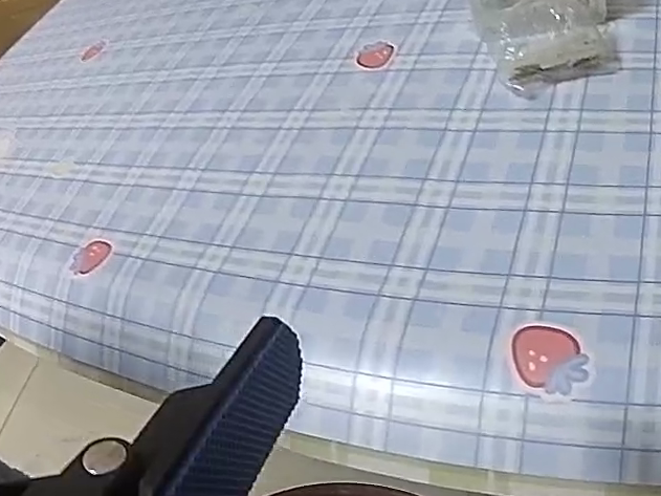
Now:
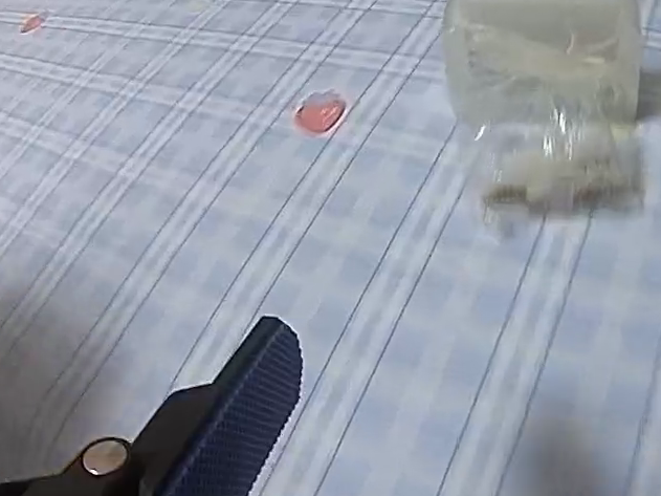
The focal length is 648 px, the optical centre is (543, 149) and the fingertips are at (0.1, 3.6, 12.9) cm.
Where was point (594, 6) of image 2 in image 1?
out of view
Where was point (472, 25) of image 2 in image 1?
out of view
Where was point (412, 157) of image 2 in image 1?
[453, 68]
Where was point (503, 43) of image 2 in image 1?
out of view
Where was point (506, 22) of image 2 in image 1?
out of view
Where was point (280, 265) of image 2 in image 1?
[370, 146]
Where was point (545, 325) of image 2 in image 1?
[568, 142]
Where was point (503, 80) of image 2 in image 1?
[511, 4]
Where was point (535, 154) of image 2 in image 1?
[543, 44]
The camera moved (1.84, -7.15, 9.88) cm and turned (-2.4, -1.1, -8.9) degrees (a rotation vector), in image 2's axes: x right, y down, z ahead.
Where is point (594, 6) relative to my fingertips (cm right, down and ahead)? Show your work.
Same point in image 1: out of view, so can't triangulate
Depth by eye ≈ 24.4 cm
Right of the camera = (x - centre x) × depth / focal length = (594 - 543) × 24.4 / 648 = 1.9 cm
Down from the camera = (y - centre y) × depth / focal length = (6 - 149) × 24.4 / 648 = -5.4 cm
Offset = (right, down, depth) - fingertips = (1.9, -5.4, 24.4) - (0.1, 3.6, 12.9) = (1.8, -9.0, 11.5) cm
Is that point where the fingertips would close? no
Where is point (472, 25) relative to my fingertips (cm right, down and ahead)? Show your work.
Same point in image 1: out of view, so can't triangulate
Depth by eye ≈ 24.5 cm
Right of the camera = (x - centre x) × depth / focal length = (472 - 543) × 24.5 / 648 = -2.7 cm
Down from the camera = (y - centre y) × depth / focal length = (25 - 149) × 24.5 / 648 = -4.7 cm
Offset = (right, down, depth) - fingertips = (-2.7, -4.7, 24.5) - (0.1, 3.6, 12.9) = (-2.8, -8.3, 11.6) cm
Is that point where the fingertips would close? no
